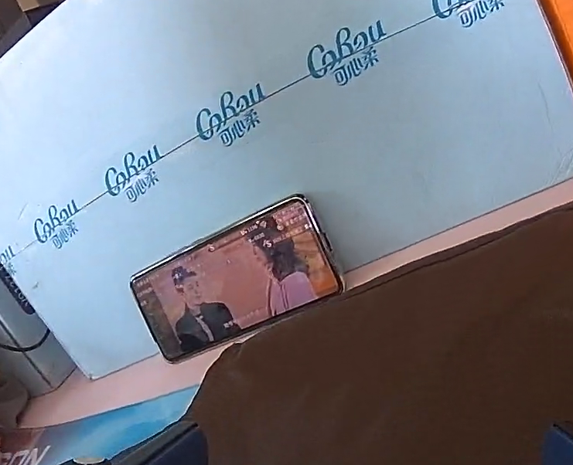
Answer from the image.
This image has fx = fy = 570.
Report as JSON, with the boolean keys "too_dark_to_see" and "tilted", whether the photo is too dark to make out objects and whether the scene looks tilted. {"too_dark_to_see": false, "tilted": true}
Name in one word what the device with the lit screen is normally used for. Communication
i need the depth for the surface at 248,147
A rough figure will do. 38 cm
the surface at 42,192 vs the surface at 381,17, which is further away the surface at 42,192
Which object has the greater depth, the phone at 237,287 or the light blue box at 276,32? the phone
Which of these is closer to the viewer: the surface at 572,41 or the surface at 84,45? the surface at 572,41
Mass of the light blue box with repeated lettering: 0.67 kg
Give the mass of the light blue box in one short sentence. The light blue box has a mass of 0.67 kg.
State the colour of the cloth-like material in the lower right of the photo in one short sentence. The material is dark brown.
